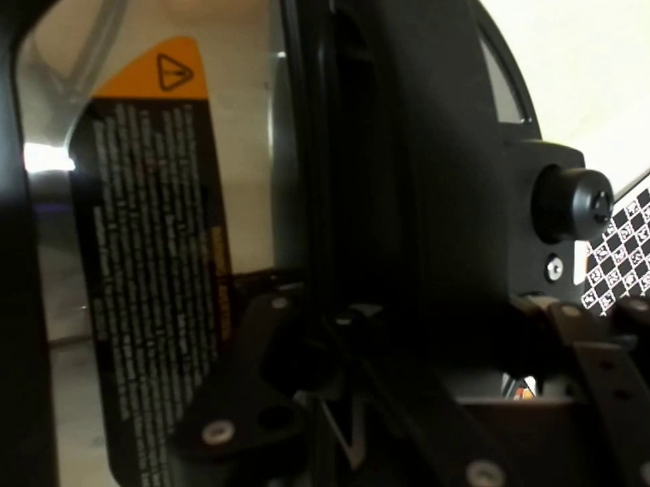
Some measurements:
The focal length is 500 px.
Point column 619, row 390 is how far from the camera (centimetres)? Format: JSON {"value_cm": 8.6}
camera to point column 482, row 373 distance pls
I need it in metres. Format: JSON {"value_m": 0.133}
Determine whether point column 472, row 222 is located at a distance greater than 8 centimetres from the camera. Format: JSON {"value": true}
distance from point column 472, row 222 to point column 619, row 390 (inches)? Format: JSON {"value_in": 2.2}
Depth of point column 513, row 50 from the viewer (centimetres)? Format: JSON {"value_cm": 50.9}
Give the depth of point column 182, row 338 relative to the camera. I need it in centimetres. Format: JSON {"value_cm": 15.7}
